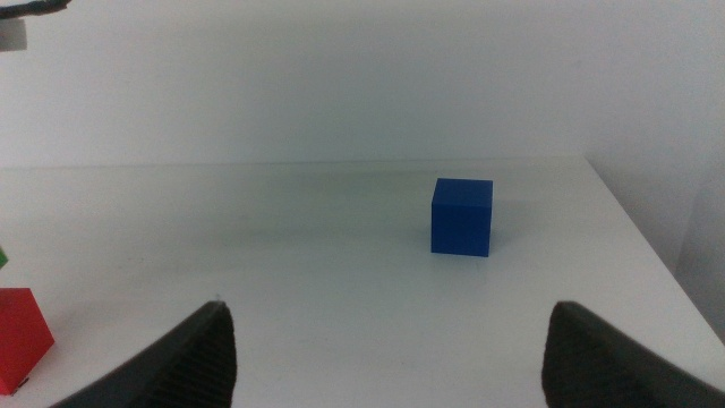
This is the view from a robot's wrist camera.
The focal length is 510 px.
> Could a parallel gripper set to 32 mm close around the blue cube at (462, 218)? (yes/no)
No
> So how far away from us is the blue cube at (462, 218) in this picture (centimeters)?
Roughly 43.2 cm
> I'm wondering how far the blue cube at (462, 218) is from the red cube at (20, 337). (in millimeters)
Roughly 332 mm
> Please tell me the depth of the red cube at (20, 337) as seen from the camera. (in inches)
Roughly 13.3 in
